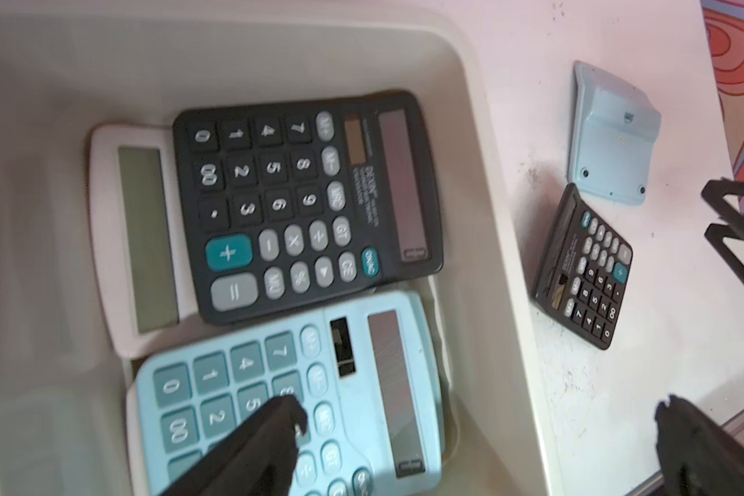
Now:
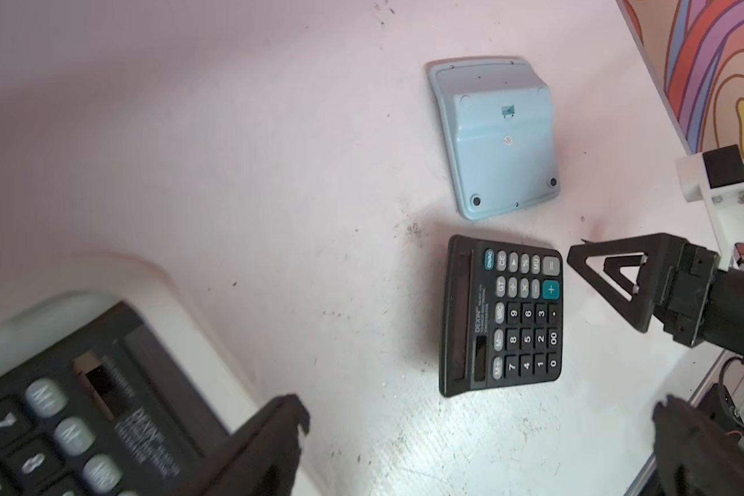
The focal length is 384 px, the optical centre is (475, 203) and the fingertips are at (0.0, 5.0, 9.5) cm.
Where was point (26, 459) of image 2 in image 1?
[300, 158]
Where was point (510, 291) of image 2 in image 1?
[593, 253]
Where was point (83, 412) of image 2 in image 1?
[339, 148]
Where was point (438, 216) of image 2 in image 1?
[552, 173]
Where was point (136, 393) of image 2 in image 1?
[373, 154]
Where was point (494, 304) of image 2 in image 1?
[580, 256]
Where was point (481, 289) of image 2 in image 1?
[574, 238]
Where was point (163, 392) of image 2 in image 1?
[387, 163]
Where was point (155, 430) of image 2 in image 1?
[375, 186]
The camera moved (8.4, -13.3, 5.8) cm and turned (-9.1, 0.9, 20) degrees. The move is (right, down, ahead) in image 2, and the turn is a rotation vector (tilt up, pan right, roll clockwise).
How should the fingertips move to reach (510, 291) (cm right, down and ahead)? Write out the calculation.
In image 1: (593, 253)
Lens distortion: small
Corrected for the turn = (593, 253) rotated by (9.1, -0.9, -20) degrees = (586, 151)
Shift in y = 151 - 291 = -140 px
Pixels from centre = 151 - 203 = -52 px
Depth = (focal length * move down - pixels from centre * move ahead) / shift = (384 * (-13.3) - (-52) * 5.8) / (-140) = (-5107.2 - (-301.6)) / (-140) = -4805.6 / (-140) = 34.3 cm
Right of the camera: about 3.2 cm
Down from the camera: about 7.4 cm
Offset = (right, down, depth) - fingertips = (3.2, 7.4, 34.3) - (0.0, 5.0, 9.5) = (3.2, 2.4, 24.8) cm
Between the fingers? no
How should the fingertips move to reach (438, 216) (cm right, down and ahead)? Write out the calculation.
In image 1: (552, 173)
Lens distortion: small
Corrected for the turn = (552, 173) rotated by (9.1, -0.9, -20) degrees = (522, 87)
Shift in y = 87 - 216 = -129 px
Pixels from centre = 87 - 203 = -116 px
Depth = (focal length * move down - pixels from centre * move ahead) / shift = (384 * (-13.3) - (-116) * 5.8) / (-129) = (-5107.2 - (-672.8)) / (-129) = -4434.4 / (-129) = 34.4 cm
Right of the camera = (x - centre x) * depth / focal length = (438 - 475) * 34.4 / 384 = -3.3 cm
Down from the camera = (y - centre y) * depth / focal length = (216 - 203) * 34.4 / 384 = 1.2 cm
Offset = (right, down, depth) - fingertips = (-3.3, 1.2, 34.4) - (0.0, 5.0, 9.5) = (-3.3, -3.8, 24.9) cm
Between the fingers? no
